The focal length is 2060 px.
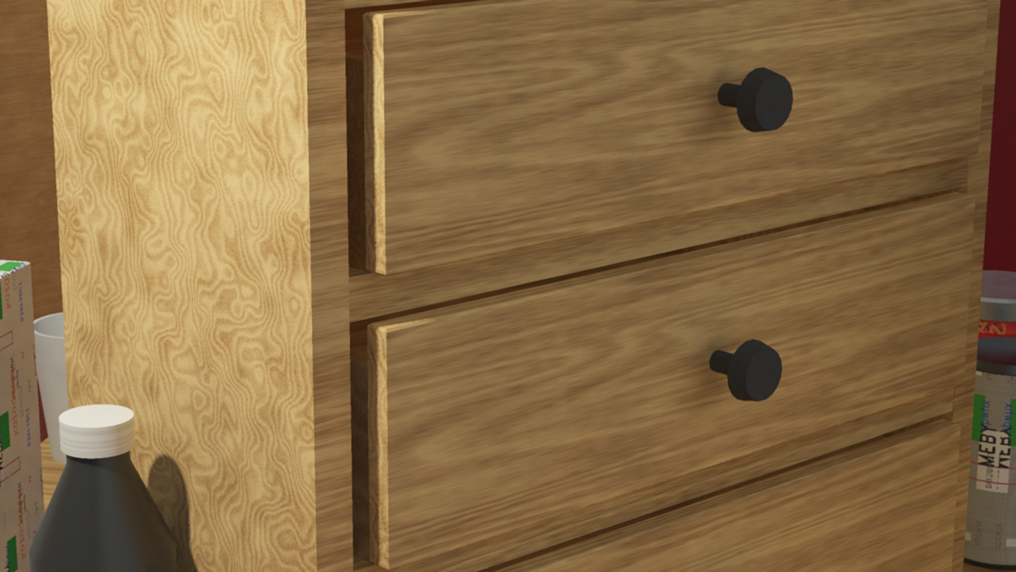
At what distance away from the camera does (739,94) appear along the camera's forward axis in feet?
2.836

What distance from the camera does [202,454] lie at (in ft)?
2.790

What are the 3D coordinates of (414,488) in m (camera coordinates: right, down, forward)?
(-0.037, 0.080, 0.811)

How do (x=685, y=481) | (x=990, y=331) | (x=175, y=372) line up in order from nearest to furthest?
(x=175, y=372) < (x=685, y=481) < (x=990, y=331)

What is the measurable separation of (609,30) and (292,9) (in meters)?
0.146

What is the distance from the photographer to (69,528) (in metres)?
0.831

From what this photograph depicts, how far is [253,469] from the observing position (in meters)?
0.823

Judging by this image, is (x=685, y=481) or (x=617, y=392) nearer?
(x=617, y=392)

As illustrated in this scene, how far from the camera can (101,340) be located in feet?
2.946

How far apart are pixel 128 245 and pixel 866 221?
347 mm

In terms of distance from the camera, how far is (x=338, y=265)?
0.778 meters

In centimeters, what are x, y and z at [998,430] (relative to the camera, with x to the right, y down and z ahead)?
(27.5, 8.1, 115.1)

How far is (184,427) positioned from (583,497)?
0.561 feet

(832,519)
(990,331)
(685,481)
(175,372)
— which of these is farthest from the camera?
(990,331)

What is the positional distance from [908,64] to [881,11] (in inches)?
1.37

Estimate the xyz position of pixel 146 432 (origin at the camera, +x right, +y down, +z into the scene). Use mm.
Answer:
(-155, 63, 882)

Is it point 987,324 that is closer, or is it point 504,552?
point 504,552

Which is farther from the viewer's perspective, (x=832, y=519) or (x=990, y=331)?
(x=990, y=331)

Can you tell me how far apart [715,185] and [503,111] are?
13.2 centimetres

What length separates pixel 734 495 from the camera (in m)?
0.955

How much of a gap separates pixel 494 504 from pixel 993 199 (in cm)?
83.0

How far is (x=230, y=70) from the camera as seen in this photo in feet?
2.585

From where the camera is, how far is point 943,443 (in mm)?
1050
